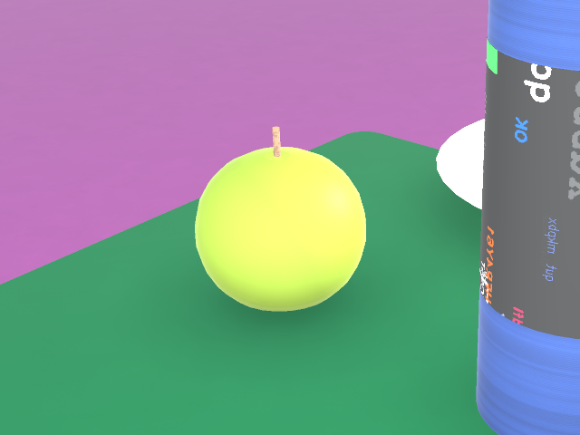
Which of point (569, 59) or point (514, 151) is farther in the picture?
point (514, 151)

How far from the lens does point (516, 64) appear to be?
303mm

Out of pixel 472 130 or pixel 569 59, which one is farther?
pixel 472 130

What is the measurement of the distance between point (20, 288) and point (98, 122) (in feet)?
7.612

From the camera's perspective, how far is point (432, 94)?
9.245 ft

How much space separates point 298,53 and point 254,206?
2.799m

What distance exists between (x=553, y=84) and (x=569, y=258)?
0.047 m

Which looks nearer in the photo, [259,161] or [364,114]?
[259,161]

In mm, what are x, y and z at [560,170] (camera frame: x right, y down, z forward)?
(69, -12, 304)

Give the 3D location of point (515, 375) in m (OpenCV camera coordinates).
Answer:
(0.064, 0.045, 0.337)

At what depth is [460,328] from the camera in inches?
16.05

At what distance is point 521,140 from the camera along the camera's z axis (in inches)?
12.15

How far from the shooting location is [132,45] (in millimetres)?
3289

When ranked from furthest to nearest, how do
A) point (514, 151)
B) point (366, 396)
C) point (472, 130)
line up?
point (472, 130) → point (366, 396) → point (514, 151)

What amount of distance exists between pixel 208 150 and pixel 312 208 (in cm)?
216.1

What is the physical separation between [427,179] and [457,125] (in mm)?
2128

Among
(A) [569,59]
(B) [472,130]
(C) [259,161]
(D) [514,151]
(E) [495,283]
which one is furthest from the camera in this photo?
(B) [472,130]

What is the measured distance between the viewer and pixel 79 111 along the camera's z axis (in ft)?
9.196

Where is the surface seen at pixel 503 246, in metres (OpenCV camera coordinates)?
(0.058, 0.008, 0.326)

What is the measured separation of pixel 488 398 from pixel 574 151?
88mm

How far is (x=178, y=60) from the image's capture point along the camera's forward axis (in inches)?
123.96

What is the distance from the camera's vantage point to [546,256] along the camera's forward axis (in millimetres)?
316

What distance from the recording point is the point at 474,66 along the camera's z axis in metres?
3.002
